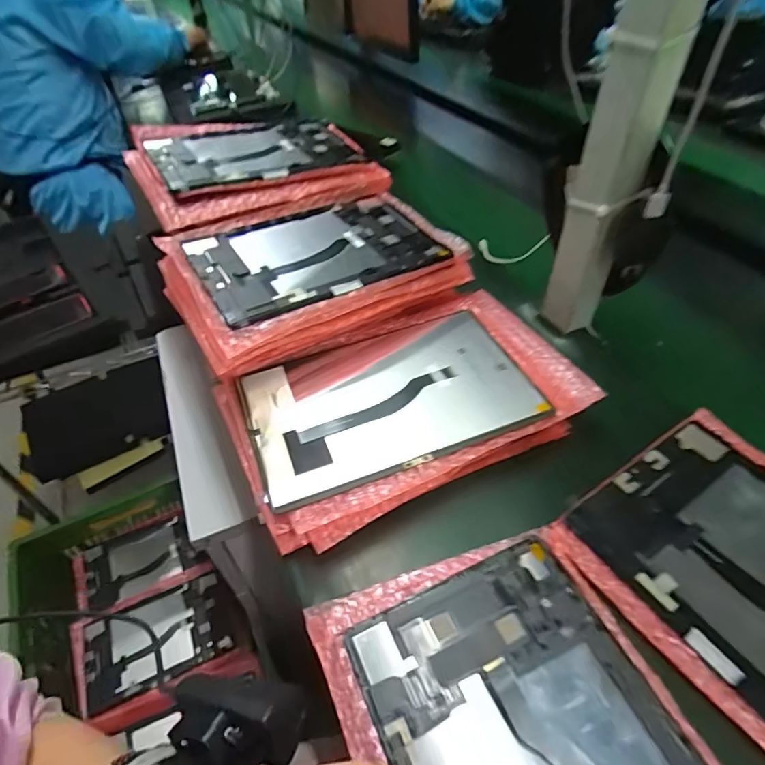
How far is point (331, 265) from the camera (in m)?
0.515
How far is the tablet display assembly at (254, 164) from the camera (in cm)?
62.0
